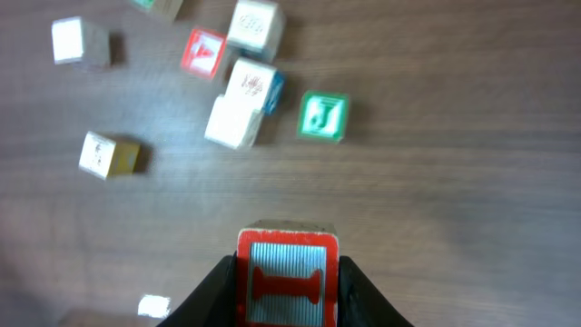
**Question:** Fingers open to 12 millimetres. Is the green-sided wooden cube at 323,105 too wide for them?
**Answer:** Yes.

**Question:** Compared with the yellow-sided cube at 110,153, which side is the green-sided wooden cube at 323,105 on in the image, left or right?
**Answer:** right

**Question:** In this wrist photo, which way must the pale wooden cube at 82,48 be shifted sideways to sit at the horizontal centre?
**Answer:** right

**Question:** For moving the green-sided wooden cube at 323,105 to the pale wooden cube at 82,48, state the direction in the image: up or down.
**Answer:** up

